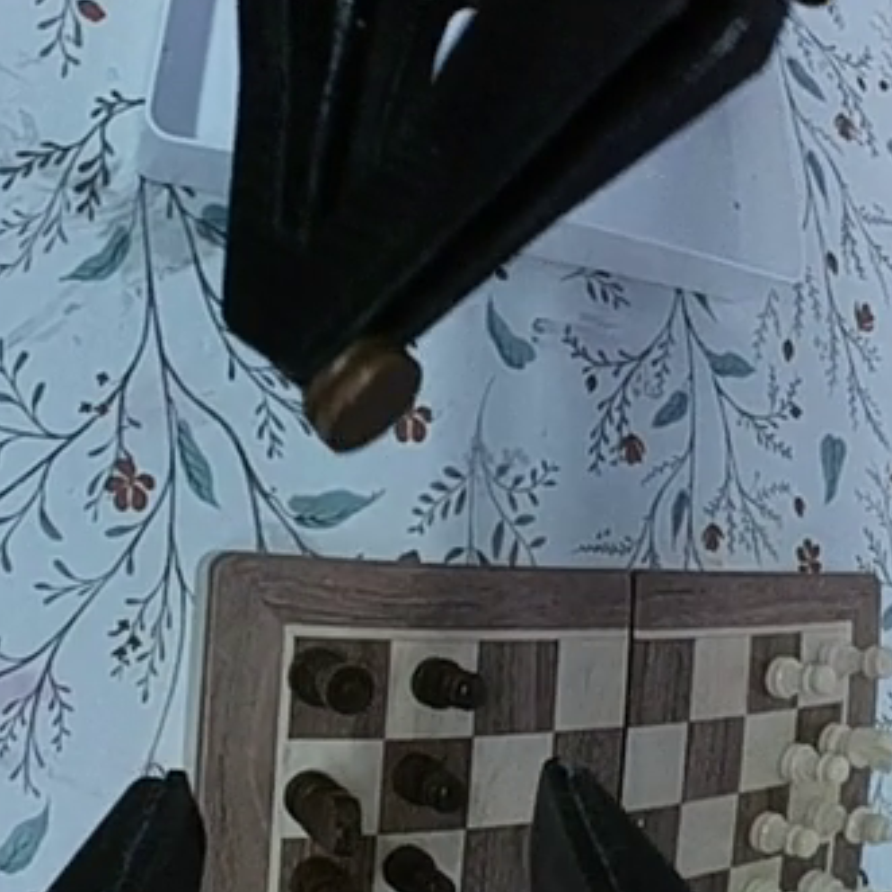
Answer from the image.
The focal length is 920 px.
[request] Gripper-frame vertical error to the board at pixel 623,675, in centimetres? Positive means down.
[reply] +14
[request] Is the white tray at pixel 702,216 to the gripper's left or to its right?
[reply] right
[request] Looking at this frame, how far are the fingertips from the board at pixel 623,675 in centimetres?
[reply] 22
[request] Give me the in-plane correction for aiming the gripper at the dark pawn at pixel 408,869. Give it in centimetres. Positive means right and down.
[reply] [+2, +16]
